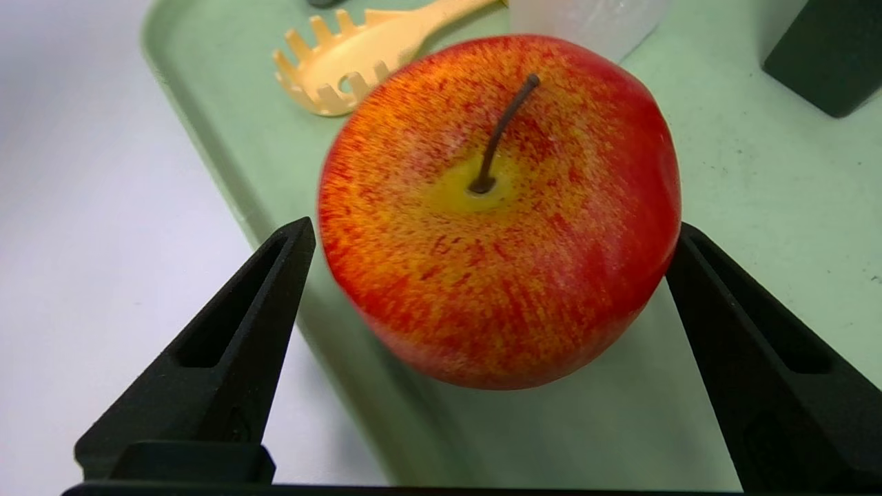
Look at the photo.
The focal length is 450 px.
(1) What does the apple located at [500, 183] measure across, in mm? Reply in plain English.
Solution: The real width of the apple located at [500, 183] is roughly 73 millimeters.
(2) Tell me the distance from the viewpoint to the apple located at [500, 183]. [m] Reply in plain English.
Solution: The distance from the camera to the apple located at [500, 183] is 0.086 meters.
